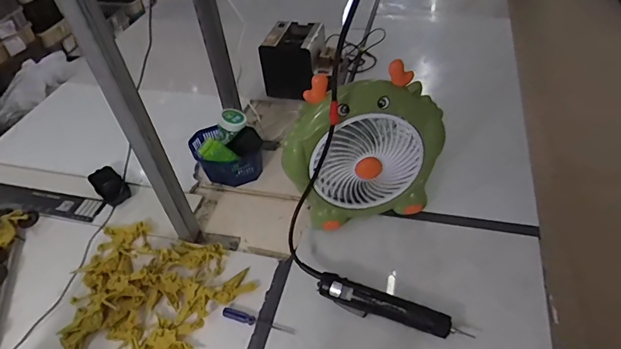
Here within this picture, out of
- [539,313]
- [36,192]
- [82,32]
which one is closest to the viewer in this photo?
[82,32]

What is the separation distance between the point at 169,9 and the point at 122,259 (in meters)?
0.714

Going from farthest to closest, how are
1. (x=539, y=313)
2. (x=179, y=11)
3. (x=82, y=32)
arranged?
(x=179, y=11) > (x=539, y=313) > (x=82, y=32)

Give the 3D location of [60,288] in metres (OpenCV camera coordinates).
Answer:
(-0.419, 0.191, 0.721)

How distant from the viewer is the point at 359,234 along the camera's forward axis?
0.719 m

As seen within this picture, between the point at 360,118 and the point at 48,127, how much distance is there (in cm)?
88.4

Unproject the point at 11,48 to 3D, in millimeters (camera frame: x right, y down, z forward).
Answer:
(-1381, -582, 1986)

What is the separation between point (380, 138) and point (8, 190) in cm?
77.8

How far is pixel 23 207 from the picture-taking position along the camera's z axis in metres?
0.841

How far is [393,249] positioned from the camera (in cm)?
69.6

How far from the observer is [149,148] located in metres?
0.611

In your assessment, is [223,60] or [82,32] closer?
[82,32]

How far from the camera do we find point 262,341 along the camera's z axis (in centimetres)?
63.3

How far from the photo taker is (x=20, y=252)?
0.768 metres

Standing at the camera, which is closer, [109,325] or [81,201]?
[109,325]

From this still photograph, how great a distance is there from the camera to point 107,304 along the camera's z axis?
66.5cm

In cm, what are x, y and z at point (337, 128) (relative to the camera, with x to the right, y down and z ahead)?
(4.1, -6.9, 64.1)

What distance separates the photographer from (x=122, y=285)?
2.236 ft

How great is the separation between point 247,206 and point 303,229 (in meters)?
0.125

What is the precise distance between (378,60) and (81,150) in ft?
2.674

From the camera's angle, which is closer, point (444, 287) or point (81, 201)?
point (444, 287)

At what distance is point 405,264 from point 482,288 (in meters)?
0.120

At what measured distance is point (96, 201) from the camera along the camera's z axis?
2.770ft
